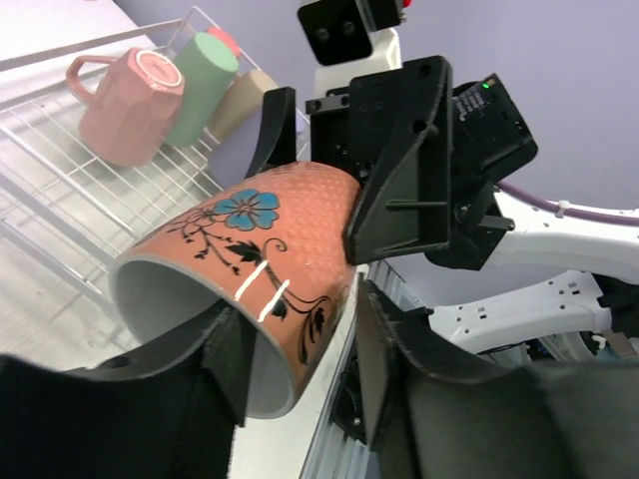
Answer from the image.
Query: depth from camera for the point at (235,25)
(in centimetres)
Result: approximately 68.6 centimetres
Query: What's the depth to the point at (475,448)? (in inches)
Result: approximately 2.1 inches
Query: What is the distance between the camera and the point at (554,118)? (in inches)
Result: approximately 24.4 inches
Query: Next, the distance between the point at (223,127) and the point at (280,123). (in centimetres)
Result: approximately 37.5 centimetres
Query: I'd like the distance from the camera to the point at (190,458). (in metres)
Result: approximately 0.086 metres
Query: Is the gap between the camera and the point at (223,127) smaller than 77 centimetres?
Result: yes
